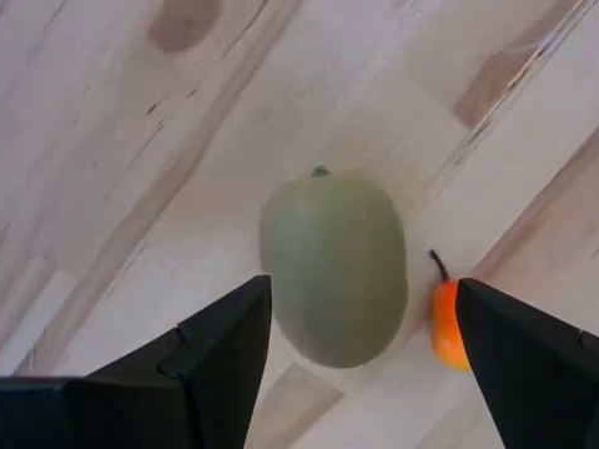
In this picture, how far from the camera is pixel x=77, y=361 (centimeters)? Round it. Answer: Relative to the camera, pixel x=77, y=361 sits at a depth of 18cm.
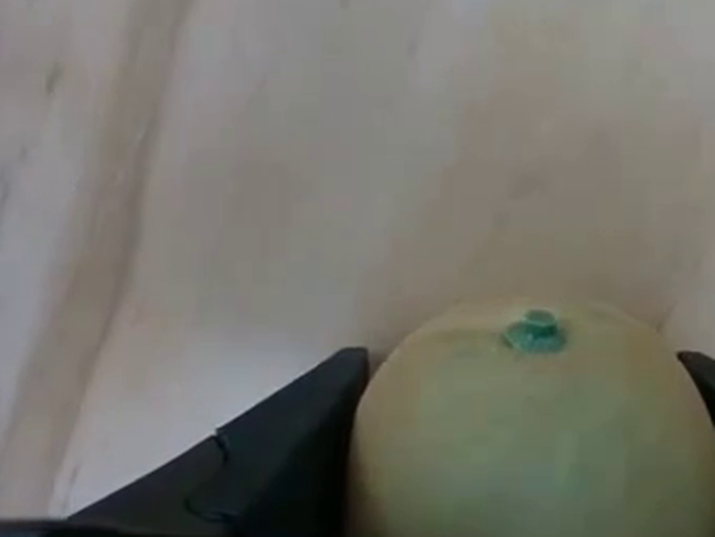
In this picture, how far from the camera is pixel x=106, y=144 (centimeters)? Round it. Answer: Relative to the camera, pixel x=106, y=144 sits at a depth of 10cm.
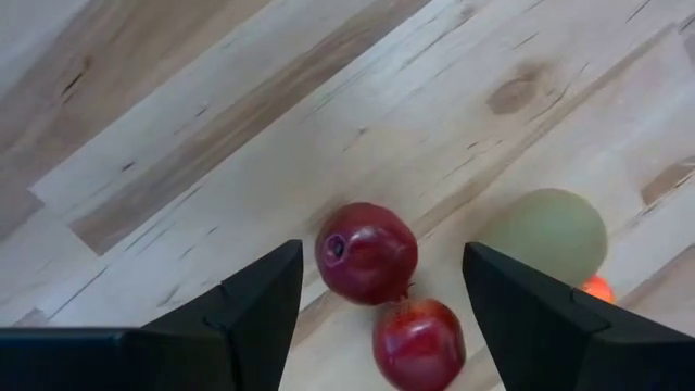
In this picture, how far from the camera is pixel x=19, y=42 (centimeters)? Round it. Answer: Relative to the camera, pixel x=19, y=42 sits at a depth of 15cm.
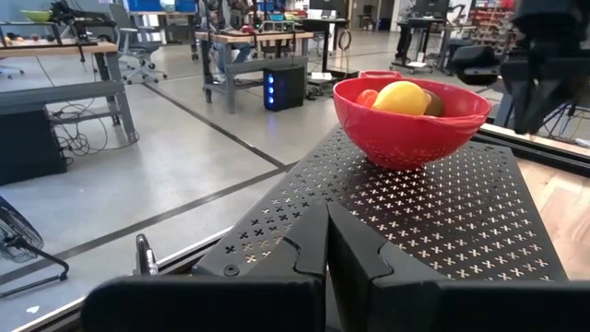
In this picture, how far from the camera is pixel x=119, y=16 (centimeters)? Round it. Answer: Relative to the camera, pixel x=119, y=16 sits at a depth of 423cm.
